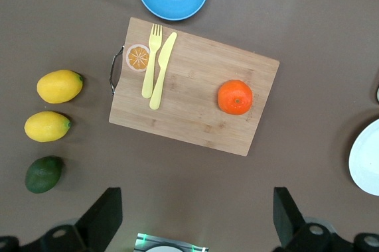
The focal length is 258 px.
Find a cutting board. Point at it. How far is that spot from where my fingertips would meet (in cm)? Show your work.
Where the fingertips would meet: pixel (198, 192), depth ≈ 16.4 cm
Cutting board: pixel (192, 86), depth ≈ 56.5 cm
Forward = object depth - fingertip depth = 56.5 - 16.4 = 40.1 cm
Right of the fingertips ≈ -3.7 cm
Down from the fingertips ≈ -8.2 cm
Total distance = √(forward² + right² + down²) = √(40.1² + (-3.7)² + (-8.2)²) = 41.1 cm
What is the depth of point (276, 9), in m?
0.549
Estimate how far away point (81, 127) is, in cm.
58.2
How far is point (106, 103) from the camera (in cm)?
57.2
